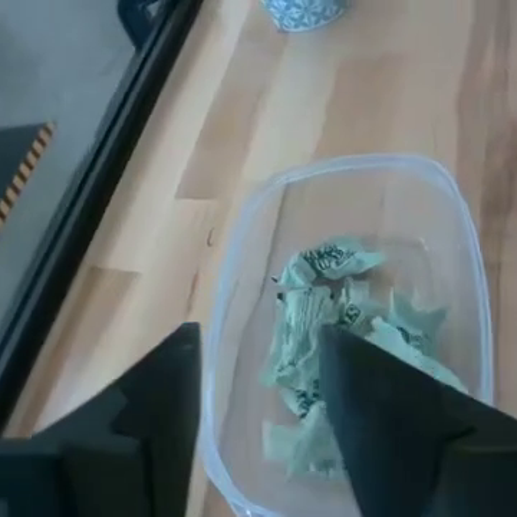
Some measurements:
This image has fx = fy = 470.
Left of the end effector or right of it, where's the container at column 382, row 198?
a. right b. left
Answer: a
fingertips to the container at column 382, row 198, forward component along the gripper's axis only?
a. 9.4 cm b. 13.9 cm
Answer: b
